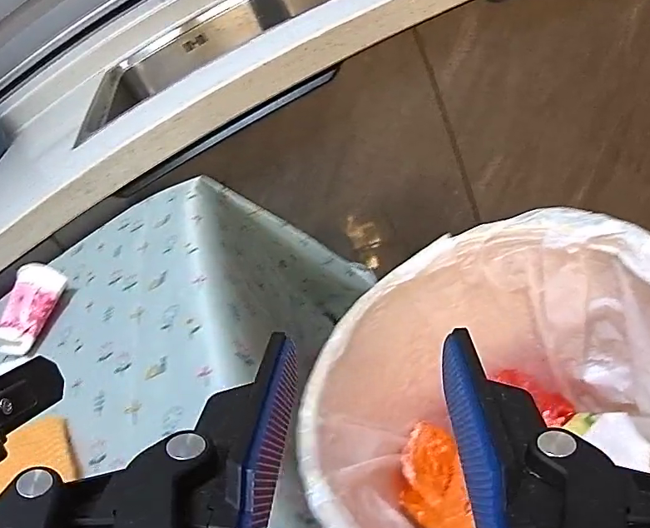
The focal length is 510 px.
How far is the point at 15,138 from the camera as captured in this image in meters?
0.92

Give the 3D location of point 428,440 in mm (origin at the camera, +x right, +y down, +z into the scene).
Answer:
(73, 130, 358)

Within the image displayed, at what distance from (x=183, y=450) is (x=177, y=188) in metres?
0.50

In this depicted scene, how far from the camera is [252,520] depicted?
7.3 centimetres

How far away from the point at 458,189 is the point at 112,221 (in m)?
0.47

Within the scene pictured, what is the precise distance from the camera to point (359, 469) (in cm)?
30.3

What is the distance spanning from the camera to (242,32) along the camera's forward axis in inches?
36.79

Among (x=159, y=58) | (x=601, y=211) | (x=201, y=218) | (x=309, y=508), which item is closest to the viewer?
(x=309, y=508)

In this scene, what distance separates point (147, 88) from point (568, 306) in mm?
881

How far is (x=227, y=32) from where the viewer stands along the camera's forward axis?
0.93 metres

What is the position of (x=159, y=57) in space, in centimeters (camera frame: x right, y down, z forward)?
(-33.3, -39.7, 92.5)

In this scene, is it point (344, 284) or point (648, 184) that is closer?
point (344, 284)

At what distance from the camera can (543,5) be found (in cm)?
57.5

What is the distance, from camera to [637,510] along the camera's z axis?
0.07 meters

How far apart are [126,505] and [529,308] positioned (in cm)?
34.8

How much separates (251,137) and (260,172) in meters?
0.05

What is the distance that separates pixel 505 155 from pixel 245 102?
0.39m

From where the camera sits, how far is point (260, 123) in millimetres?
570

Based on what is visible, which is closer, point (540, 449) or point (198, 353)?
point (540, 449)

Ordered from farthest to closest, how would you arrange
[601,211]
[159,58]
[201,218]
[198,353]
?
[159,58] → [601,211] → [201,218] → [198,353]

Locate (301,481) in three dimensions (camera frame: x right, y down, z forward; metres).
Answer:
(-0.015, 0.124, 0.277)

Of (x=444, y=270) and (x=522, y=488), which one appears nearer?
(x=522, y=488)

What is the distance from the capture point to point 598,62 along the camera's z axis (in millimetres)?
652
